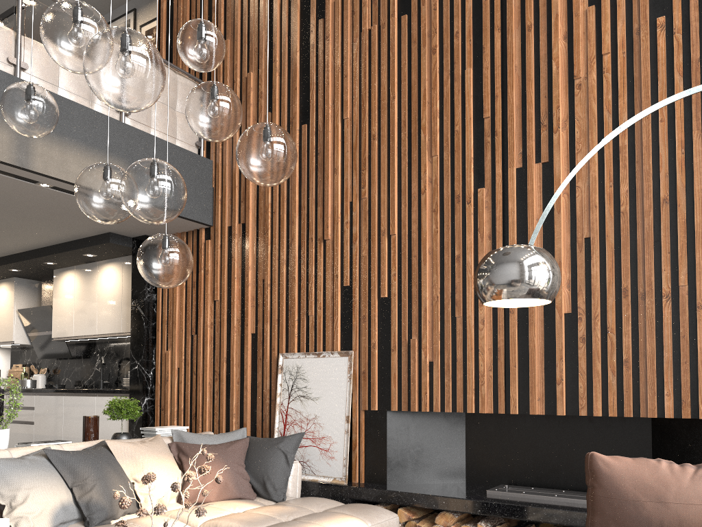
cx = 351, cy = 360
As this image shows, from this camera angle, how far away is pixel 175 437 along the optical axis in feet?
14.7

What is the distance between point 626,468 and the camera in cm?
256

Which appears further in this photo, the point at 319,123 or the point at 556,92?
the point at 319,123

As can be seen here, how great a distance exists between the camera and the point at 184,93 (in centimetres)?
534

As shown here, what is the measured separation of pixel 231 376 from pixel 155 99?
11.7ft

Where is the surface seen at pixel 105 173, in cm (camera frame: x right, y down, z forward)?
(-94, -72, 230)

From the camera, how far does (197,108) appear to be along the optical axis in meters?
2.41

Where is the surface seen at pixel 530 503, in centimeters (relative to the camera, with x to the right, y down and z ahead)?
(112, 88, 372)

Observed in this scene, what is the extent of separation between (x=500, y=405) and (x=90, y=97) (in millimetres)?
3800

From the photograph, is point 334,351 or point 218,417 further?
point 218,417

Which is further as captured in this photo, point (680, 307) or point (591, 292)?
point (591, 292)

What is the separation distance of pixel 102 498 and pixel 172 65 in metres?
3.78

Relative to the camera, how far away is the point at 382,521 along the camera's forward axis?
379cm

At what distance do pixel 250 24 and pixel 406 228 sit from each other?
257 centimetres

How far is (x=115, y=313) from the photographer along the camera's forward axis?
6.35 meters

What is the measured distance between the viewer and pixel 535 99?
390 centimetres

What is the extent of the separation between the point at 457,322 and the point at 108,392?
3760mm

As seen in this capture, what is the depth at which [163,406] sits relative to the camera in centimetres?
576

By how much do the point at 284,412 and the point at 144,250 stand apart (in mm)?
2499

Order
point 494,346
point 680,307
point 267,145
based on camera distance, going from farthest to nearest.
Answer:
1. point 494,346
2. point 680,307
3. point 267,145

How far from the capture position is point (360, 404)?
4535 millimetres

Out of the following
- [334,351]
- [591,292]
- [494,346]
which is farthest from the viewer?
[334,351]

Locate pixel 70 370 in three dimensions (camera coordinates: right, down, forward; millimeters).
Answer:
(-3503, 111, 7486)
